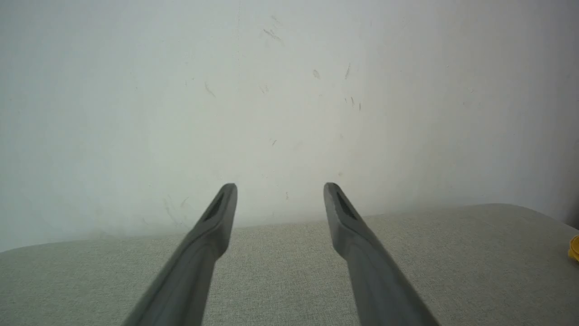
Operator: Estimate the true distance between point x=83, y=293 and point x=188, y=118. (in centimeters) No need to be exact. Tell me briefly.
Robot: Best guess: 29 cm.
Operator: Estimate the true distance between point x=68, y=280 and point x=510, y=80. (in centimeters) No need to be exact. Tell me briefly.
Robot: Best guess: 90 cm.
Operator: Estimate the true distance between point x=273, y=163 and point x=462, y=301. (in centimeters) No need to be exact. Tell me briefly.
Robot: Best guess: 36 cm.
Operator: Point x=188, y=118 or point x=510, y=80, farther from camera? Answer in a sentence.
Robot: The farther one is point x=510, y=80.
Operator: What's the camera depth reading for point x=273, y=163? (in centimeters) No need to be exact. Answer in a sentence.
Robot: Its depth is about 48 cm.
